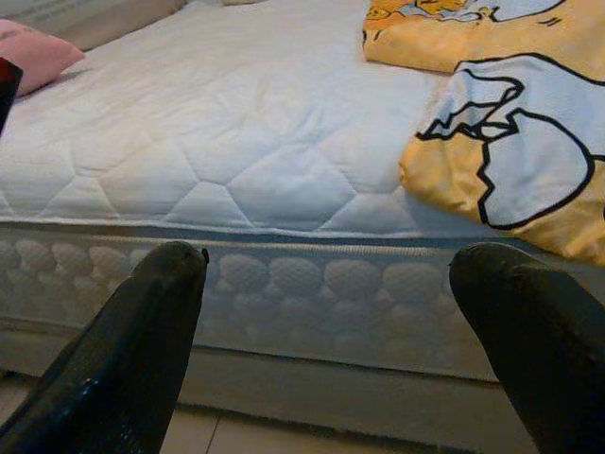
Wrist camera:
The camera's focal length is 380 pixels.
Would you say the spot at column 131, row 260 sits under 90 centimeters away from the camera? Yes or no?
yes
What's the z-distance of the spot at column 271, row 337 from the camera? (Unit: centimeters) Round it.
approx. 54 centimeters
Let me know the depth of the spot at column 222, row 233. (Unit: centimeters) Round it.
approx. 45 centimeters
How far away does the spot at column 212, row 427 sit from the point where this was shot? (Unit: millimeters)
approx. 784 millimeters
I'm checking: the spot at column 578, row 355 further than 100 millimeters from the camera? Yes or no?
no
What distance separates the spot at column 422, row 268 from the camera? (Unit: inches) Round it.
approx. 16 inches
